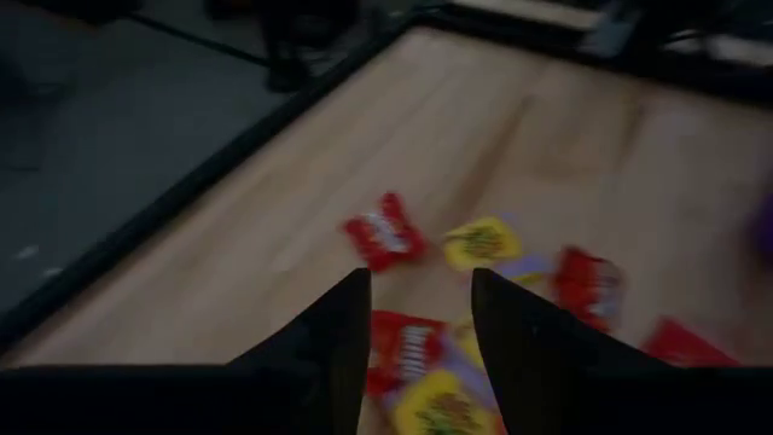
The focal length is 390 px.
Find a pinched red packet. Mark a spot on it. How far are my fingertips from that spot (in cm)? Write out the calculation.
Where the fingertips would meet: pixel (425, 289), depth ~ 11.0 cm
Pinched red packet: pixel (384, 236), depth ~ 38.4 cm
Forward = object depth - fingertip depth = 38.4 - 11.0 = 27.4 cm
Right of the fingertips ~ -1.5 cm
Down from the fingertips ~ -0.4 cm
Total distance = sqrt(forward**2 + right**2 + down**2) = sqrt(27.4**2 + (-1.5)**2 + (-0.4)**2) = 27.4 cm
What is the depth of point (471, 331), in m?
0.33
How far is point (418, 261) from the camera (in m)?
0.38
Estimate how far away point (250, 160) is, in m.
0.48
